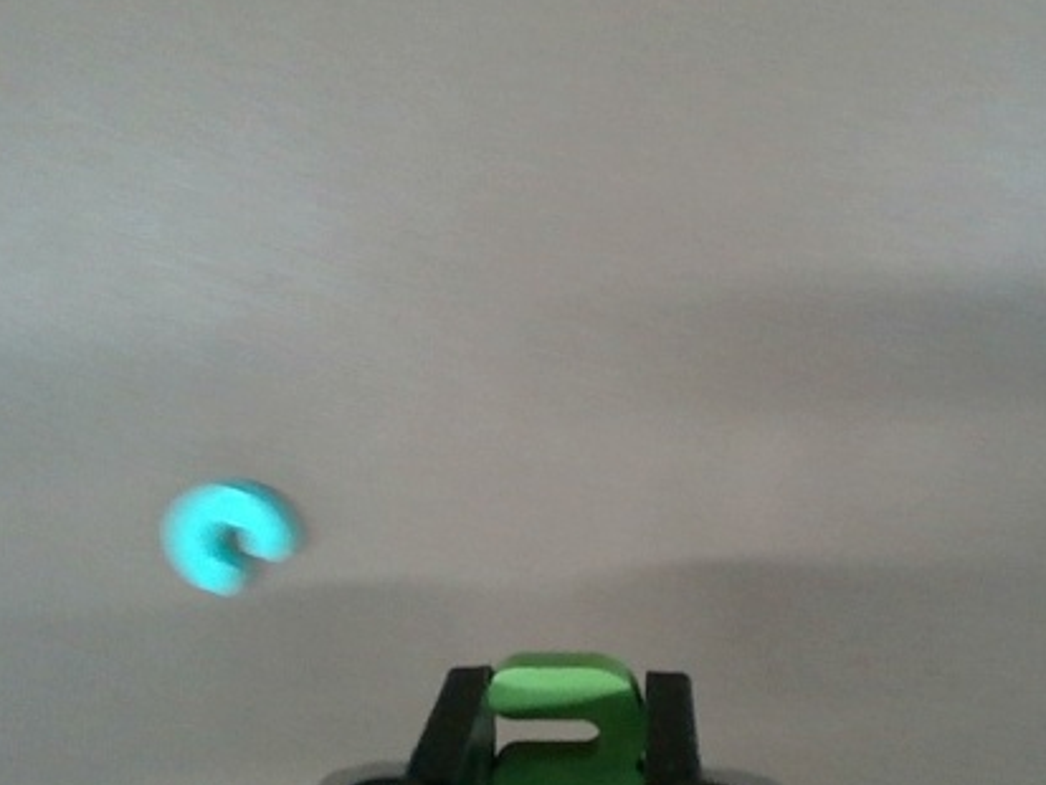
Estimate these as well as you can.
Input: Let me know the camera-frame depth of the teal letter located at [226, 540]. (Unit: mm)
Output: 230 millimetres.
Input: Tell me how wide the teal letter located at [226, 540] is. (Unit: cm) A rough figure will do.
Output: 3 centimetres.
